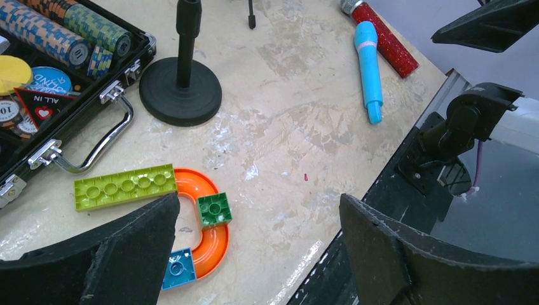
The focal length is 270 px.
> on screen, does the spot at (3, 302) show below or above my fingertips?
Below
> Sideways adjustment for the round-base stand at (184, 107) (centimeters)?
Left by 10.8 centimeters
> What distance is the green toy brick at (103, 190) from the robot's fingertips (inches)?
~8.2 inches
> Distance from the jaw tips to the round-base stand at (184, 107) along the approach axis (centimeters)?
~20.4 centimeters
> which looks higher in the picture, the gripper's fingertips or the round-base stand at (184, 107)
The round-base stand at (184, 107)
